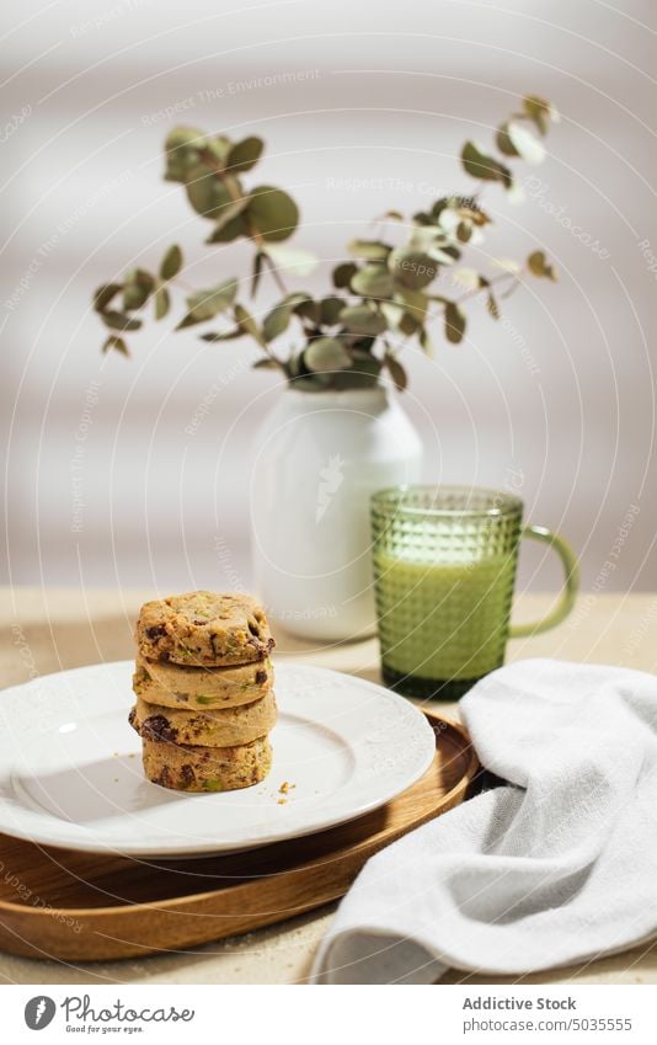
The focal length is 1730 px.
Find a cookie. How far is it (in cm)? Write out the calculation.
Position in the image: (206, 723)
Edge pixels: (131, 724), (274, 723)
Apparent span = √((274 - 131)² + (724 - 723)²) = 143 px
True span ≈ 5.9 cm
Depth = focal length · true span / apparent span = 1730 · 5.9 / 143 = 71.4 cm
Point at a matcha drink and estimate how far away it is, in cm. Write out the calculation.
Position in the image: (444, 614)
Edge pixels: (379, 627), (509, 602)
Apparent span = √((509 - 379)² + (627 - 602)²) = 132 px
True span ≈ 6.7 cm
Depth = focal length · true span / apparent span = 1730 · 6.7 / 132 = 87.8 cm
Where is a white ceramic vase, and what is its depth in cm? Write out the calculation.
Position in the image: (325, 505)
Edge pixels: (303, 635), (345, 392)
Apparent span = √((345 - 303)² + (635 - 392)²) = 247 px
True span ≈ 13.3 cm
Depth = focal length · true span / apparent span = 1730 · 13.3 / 247 = 93.2 cm
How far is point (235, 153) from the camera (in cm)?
89.3
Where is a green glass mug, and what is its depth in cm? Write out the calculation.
Position in the image: (450, 585)
Edge pixels: (431, 696), (468, 489)
Apparent span = √((468 - 431)² + (696 - 489)²) = 210 px
True span ≈ 10.6 cm
Depth = focal length · true span / apparent span = 1730 · 10.6 / 210 = 87.3 cm
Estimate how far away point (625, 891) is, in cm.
65.1
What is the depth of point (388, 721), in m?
0.77
